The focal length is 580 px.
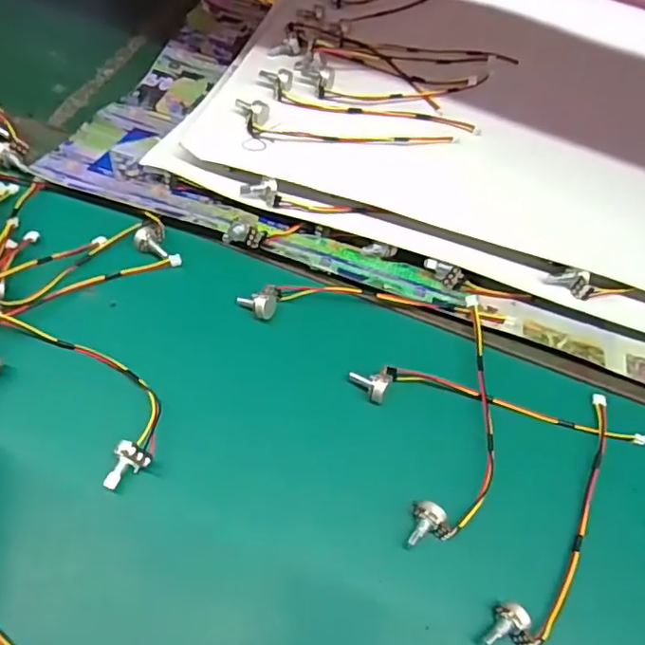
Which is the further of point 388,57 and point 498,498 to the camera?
point 388,57

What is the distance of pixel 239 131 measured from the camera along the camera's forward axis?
0.415 m

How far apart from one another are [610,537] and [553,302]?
150mm

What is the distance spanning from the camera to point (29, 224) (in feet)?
1.310

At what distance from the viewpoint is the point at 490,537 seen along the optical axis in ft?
1.018

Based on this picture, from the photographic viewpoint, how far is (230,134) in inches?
16.28

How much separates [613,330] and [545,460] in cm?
11.5

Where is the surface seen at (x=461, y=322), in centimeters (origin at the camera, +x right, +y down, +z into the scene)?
(8.9, 0.0, 37.2)

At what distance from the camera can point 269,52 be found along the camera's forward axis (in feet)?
1.571

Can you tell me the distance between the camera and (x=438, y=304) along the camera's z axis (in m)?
0.380

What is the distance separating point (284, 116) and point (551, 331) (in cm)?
24.0

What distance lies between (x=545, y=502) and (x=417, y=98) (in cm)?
30.3

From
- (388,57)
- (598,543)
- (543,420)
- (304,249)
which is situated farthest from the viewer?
(388,57)

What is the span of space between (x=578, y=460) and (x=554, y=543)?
0.052 metres

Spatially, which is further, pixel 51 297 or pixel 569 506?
pixel 51 297

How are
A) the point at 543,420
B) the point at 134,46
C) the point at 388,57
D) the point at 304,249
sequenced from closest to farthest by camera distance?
the point at 543,420, the point at 304,249, the point at 388,57, the point at 134,46

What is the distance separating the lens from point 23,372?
34.5 cm

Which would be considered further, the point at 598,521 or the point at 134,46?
the point at 134,46

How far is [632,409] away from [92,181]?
1.275 ft

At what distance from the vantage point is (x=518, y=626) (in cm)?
27.5

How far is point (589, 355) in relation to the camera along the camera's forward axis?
1.212 feet

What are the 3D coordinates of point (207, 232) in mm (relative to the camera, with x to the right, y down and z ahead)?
(-79, -61, 395)

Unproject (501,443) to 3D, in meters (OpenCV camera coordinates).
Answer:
(0.102, 0.069, 0.331)
